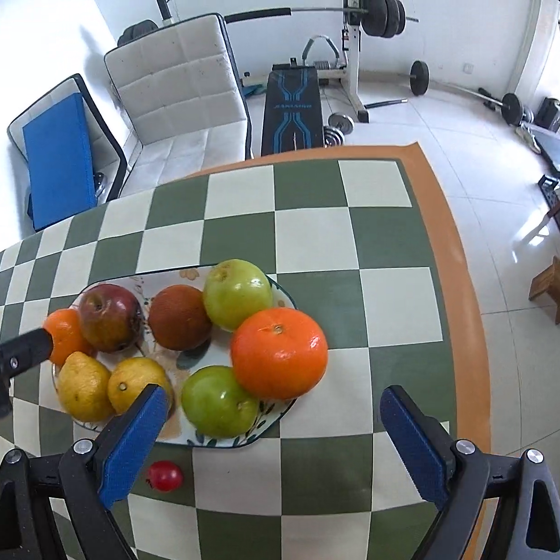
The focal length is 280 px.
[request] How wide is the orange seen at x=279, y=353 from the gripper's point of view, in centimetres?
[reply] Measured across, the orange seen at x=279, y=353 comes to 6.3 centimetres.
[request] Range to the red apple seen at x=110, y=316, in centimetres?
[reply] From where the picture was taken, the red apple seen at x=110, y=316 is about 21.4 centimetres away.
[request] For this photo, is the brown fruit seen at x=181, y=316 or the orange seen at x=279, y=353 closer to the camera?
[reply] Comparing the brown fruit seen at x=181, y=316 and the orange seen at x=279, y=353, the smaller distance from the camera belongs to the orange.
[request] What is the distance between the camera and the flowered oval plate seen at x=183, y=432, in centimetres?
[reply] The flowered oval plate seen at x=183, y=432 lies at roughly 21.4 centimetres from the camera.
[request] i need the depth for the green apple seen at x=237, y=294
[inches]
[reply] From the viewpoint of this photo, the green apple seen at x=237, y=294 is 7.8 inches away.
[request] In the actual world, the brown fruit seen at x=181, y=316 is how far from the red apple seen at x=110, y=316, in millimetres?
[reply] Between the brown fruit seen at x=181, y=316 and the red apple seen at x=110, y=316, the distance is 70 millimetres.
